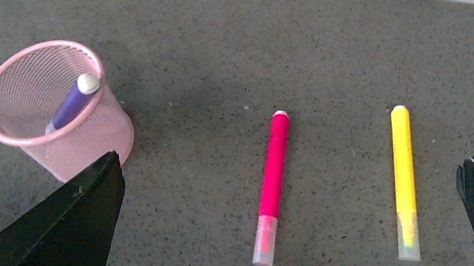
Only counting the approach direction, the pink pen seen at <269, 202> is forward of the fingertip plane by 6.2 in.
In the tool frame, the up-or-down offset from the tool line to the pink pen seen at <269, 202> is 7.2 in down.
